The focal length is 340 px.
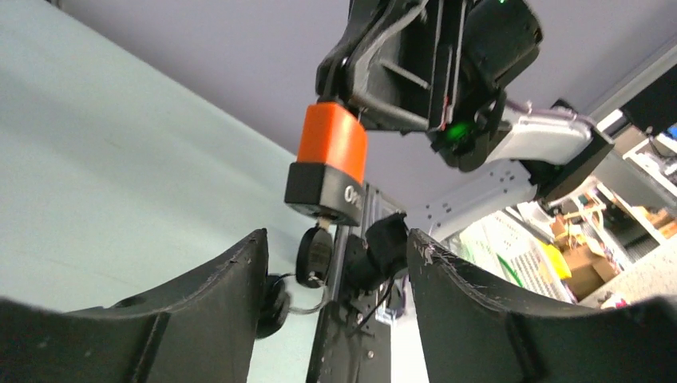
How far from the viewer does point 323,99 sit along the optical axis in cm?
14.1

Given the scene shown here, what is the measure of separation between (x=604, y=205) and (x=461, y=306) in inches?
196.27

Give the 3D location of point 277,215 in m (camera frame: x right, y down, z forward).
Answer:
(-0.114, 0.043, 0.614)

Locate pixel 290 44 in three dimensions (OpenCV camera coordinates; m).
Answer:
(-0.103, -0.300, 0.695)

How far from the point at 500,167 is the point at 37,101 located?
678mm

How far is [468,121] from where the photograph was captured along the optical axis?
31.4 cm

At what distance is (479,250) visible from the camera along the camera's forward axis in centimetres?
83.2

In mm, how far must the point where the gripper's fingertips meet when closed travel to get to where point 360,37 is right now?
96

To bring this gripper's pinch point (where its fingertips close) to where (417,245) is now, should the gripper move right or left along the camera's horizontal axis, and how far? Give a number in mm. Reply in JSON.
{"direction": "right", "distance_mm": 29}

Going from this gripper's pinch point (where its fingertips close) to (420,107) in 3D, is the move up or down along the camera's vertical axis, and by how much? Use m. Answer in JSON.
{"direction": "up", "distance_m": 0.068}

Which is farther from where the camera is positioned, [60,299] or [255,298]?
[60,299]

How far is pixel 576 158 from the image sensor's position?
44.8 centimetres

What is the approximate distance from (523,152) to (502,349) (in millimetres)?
394

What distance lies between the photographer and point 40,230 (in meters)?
0.379

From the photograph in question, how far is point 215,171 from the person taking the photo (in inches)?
23.56

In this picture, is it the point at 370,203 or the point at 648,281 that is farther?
the point at 648,281

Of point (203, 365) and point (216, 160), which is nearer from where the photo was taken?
point (203, 365)

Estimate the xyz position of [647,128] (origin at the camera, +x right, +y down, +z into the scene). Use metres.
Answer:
(0.701, -0.145, 0.779)

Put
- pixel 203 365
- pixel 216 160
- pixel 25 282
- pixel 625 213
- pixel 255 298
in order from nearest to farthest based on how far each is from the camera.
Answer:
pixel 203 365, pixel 255 298, pixel 25 282, pixel 216 160, pixel 625 213

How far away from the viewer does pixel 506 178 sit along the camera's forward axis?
494 mm

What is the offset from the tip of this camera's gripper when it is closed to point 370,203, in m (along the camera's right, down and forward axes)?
(0.072, 0.007, 0.665)

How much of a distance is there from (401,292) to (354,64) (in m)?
0.576

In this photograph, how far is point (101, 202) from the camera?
17.43 inches

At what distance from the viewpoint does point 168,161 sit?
1.810 feet

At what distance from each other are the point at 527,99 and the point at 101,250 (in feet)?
2.554

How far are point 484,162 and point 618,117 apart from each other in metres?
0.735

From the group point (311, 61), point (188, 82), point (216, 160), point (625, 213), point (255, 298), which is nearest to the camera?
point (255, 298)
